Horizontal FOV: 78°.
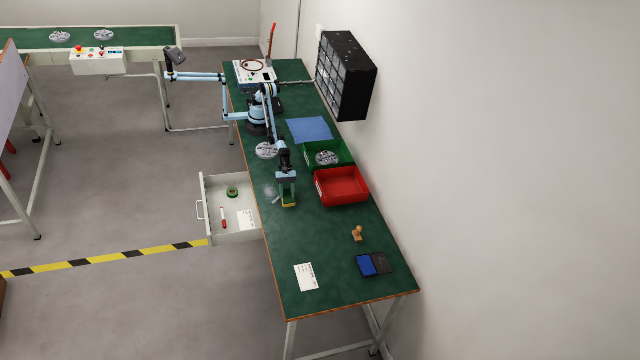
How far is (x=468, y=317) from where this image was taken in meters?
1.451

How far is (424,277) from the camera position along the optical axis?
5.632ft

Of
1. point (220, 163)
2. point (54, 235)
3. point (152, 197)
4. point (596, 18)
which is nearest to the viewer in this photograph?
point (596, 18)

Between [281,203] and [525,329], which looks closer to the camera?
[525,329]

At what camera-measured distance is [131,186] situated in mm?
2908

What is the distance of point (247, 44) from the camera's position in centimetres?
461.1

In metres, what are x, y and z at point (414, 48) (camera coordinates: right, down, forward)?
(0.372, -0.518, 1.570)

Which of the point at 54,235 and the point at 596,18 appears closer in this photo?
the point at 596,18

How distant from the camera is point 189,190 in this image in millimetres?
2947

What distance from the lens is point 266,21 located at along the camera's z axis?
4.164 m

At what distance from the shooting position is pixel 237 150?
3321mm

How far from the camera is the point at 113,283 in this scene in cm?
236.3

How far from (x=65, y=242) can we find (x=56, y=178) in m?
0.616

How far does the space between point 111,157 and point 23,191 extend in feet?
1.981

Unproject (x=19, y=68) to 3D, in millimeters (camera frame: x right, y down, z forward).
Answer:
(-1827, -678, 2421)

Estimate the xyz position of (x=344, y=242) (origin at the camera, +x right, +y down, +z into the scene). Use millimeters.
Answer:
(114, 290, 1846)

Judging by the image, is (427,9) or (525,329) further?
(427,9)

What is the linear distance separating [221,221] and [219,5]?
3082 mm

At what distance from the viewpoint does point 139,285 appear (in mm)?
2374

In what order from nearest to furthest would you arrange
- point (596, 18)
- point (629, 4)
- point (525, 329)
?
point (629, 4) → point (596, 18) → point (525, 329)

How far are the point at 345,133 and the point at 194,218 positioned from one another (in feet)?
4.011

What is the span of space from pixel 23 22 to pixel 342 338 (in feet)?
13.523

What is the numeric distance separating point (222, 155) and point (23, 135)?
61.24 inches
